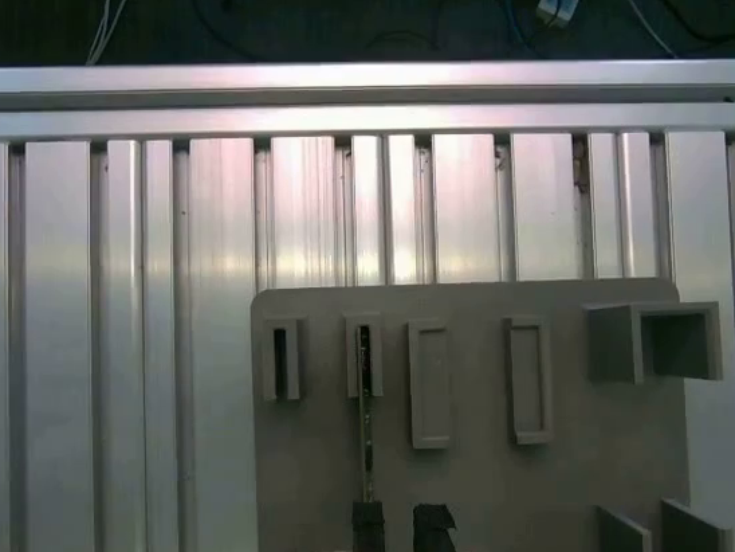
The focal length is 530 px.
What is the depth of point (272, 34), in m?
1.094
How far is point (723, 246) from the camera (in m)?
0.266
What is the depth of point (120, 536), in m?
0.251
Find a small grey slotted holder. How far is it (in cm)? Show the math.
Pixel: (529, 399)
Edges: (257, 462), (685, 446)
Size in pixels = √((685 − 257)² + (462 − 446)²) = 428 px
Actual size ≈ 20.5 cm
Distance from the camera = focal length × actual size / size in pixels = 530 × 20.5 / 428 = 25.4 cm
